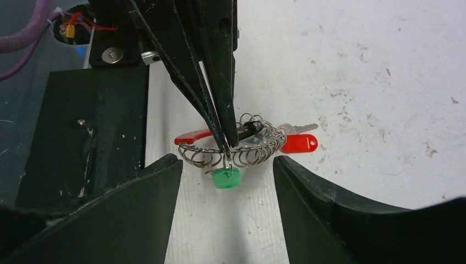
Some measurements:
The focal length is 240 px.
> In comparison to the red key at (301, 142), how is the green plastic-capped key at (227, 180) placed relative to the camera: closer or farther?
Closer
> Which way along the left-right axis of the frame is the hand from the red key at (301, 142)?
Left
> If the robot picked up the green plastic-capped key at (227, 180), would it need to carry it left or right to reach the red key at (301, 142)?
Right
